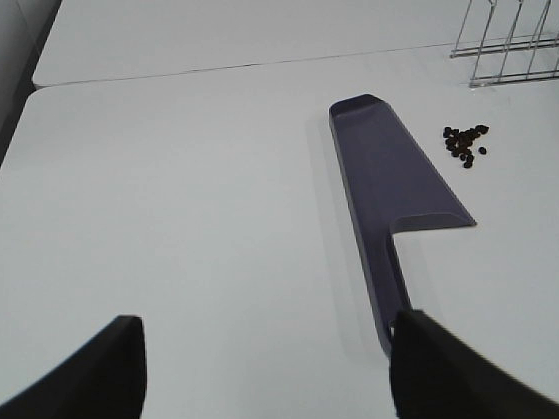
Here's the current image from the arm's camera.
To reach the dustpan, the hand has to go right.
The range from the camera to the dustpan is 50.9cm.
